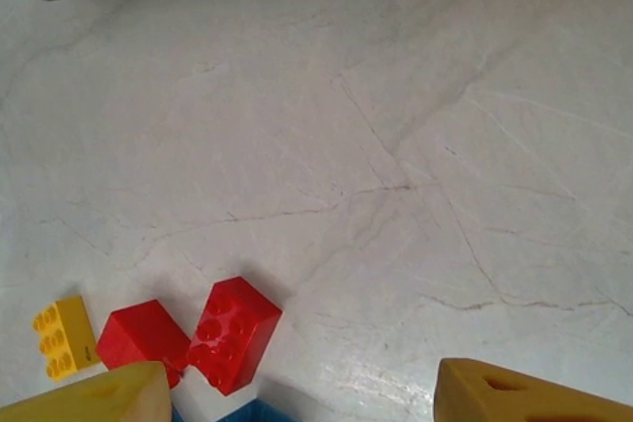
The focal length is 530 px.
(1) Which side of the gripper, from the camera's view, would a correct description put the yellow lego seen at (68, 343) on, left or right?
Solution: left
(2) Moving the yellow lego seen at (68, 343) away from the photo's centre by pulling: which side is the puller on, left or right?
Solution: left
